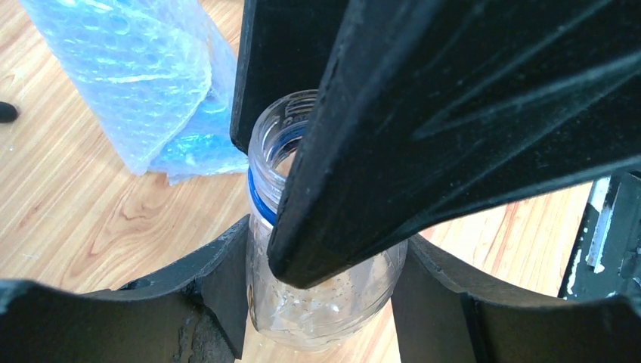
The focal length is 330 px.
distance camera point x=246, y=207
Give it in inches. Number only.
11.6
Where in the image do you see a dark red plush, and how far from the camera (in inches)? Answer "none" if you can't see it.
none
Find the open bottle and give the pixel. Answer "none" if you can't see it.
x=325, y=318
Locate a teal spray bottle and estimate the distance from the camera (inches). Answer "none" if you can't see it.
none
